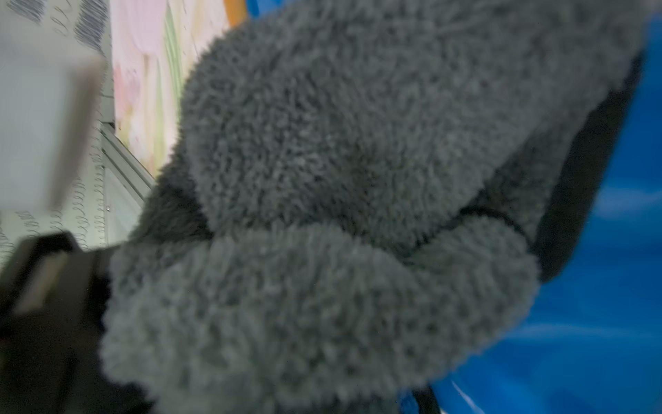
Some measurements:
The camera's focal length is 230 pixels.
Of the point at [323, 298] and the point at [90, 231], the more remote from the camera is the point at [90, 231].
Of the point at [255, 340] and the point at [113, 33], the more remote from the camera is the point at [113, 33].
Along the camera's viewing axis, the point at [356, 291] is 67 millimetres out.
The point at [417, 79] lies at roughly 63 millimetres from the camera.
